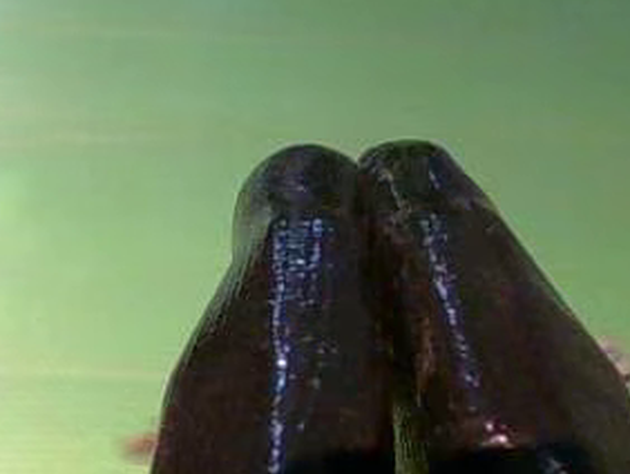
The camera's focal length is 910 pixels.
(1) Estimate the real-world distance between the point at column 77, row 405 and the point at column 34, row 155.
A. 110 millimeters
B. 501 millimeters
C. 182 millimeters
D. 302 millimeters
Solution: A
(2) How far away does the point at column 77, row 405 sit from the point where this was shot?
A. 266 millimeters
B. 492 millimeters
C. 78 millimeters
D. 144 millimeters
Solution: A
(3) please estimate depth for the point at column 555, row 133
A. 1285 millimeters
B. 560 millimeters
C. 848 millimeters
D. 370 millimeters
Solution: D
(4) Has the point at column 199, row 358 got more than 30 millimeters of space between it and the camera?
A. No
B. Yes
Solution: B
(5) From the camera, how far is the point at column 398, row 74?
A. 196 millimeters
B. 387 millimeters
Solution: B
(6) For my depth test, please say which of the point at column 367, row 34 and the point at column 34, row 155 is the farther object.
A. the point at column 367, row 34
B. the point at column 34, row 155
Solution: A
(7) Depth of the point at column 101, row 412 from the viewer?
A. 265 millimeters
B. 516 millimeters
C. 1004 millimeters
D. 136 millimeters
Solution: A
